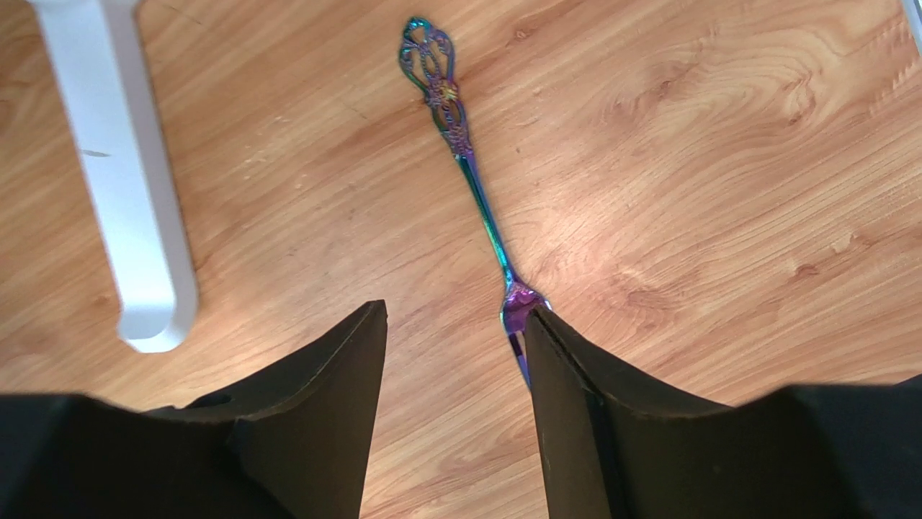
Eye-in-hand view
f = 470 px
The left-right offset of the fork at <427, 49> with respect to the end effector is 1.3 centimetres to the left.
The forward offset of the fork at <427, 49> from the gripper's fingertips along the gripper's axis is 13.0 centimetres.
